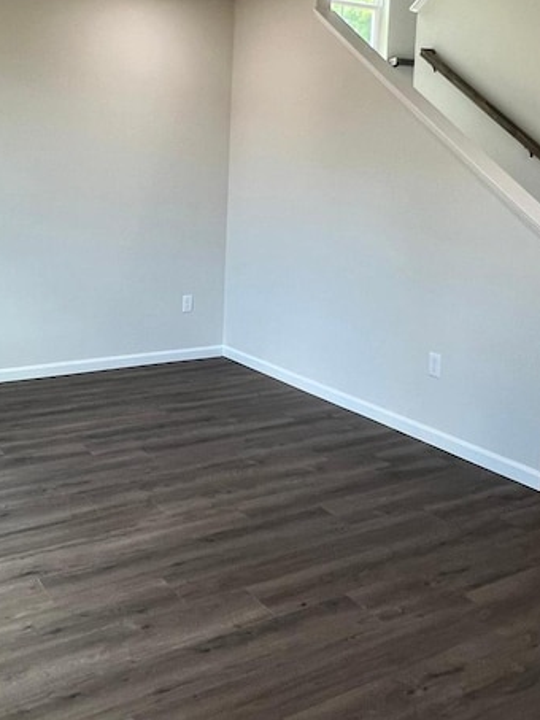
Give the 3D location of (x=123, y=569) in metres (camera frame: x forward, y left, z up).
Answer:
(2.75, 0.54, -0.75)

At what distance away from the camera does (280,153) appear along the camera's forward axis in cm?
493

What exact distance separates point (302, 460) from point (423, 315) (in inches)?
40.9

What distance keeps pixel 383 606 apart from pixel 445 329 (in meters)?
1.76

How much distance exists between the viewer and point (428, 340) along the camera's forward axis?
4122mm

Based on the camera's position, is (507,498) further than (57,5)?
No

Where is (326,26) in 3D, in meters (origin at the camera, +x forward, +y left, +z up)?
(4.40, -0.36, 2.07)

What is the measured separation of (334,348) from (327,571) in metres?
2.06

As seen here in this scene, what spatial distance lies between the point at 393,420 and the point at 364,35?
4380mm

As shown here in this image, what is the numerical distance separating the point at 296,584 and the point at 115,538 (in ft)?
2.40

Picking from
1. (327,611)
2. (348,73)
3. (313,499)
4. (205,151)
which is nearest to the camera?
(327,611)

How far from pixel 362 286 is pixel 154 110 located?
194cm

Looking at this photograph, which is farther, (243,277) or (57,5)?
(243,277)

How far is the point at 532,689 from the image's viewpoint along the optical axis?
7.64 ft

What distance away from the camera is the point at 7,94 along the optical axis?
14.2ft

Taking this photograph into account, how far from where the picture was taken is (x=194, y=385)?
16.3ft

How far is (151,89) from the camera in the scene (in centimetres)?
491

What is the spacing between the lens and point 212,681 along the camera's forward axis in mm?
2234

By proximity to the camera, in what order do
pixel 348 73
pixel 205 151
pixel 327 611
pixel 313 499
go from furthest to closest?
pixel 205 151
pixel 348 73
pixel 313 499
pixel 327 611

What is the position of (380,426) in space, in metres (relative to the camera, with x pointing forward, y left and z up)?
(4.40, -0.62, -0.36)

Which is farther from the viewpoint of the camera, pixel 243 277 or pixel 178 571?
pixel 243 277

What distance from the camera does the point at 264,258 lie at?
520cm

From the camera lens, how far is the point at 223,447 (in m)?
3.95
